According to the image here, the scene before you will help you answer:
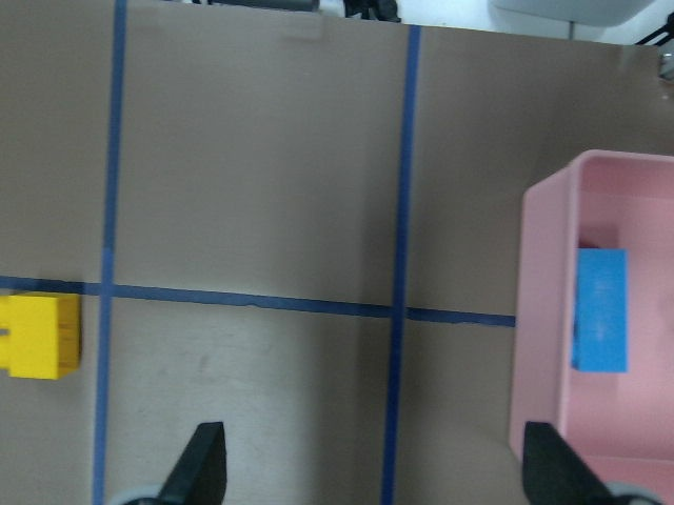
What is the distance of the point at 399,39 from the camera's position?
0.399 m

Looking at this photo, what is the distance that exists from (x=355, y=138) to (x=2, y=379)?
1.157ft

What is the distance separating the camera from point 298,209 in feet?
1.314

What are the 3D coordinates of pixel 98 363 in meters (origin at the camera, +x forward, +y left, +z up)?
(0.401, 0.198, -0.090)

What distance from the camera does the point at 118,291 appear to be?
1.313 feet

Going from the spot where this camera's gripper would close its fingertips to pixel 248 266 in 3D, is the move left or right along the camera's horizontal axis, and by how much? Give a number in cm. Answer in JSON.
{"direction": "left", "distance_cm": 8.8}

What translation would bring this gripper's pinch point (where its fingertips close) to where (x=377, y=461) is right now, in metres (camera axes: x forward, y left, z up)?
(0.245, -0.019, -0.115)

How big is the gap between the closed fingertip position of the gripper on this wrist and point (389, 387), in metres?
0.252

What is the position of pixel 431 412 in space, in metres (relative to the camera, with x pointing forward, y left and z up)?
(0.406, -0.076, -0.132)

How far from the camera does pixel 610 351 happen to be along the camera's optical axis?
0.377 meters

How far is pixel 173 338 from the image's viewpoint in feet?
1.316

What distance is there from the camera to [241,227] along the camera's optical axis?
1.312ft

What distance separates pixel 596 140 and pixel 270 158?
0.884 ft

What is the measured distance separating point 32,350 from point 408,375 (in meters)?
0.294

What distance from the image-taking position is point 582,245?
404 millimetres

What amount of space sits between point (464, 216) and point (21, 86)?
1.236 feet

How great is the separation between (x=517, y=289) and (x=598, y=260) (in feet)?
0.212

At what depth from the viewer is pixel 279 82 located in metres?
0.398

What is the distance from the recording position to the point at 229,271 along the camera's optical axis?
401mm

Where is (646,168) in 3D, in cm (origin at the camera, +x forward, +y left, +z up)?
(32.6, -20.5, 5.8)

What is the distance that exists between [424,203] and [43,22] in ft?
1.127

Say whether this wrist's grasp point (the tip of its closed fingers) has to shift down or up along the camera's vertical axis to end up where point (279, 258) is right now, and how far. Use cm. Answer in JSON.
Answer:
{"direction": "up", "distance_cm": 5.4}
